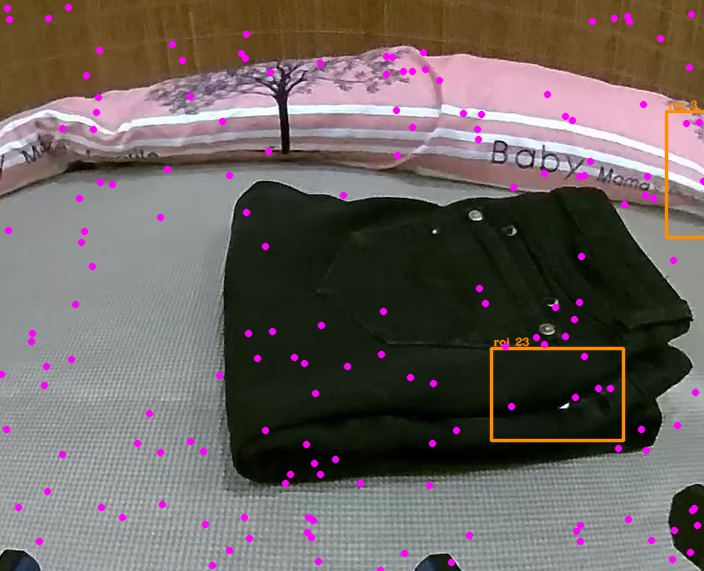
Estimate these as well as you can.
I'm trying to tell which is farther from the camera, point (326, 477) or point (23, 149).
point (23, 149)

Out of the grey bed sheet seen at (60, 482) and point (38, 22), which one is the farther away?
point (38, 22)

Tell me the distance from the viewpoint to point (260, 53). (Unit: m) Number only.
0.646

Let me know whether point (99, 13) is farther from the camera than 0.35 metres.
yes

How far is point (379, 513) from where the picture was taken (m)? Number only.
0.248

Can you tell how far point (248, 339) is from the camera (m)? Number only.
0.279

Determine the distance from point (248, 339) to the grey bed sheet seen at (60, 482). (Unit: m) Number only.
0.124

